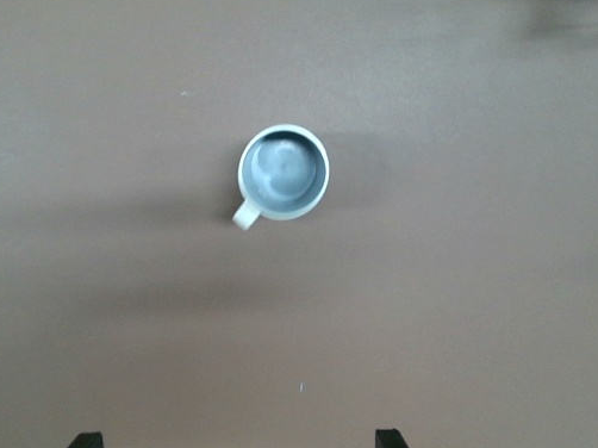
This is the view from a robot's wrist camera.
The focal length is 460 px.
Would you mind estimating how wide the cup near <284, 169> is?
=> Best guess: 9.0 centimeters.
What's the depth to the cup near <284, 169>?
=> It's roughly 49.9 centimeters from the lens.
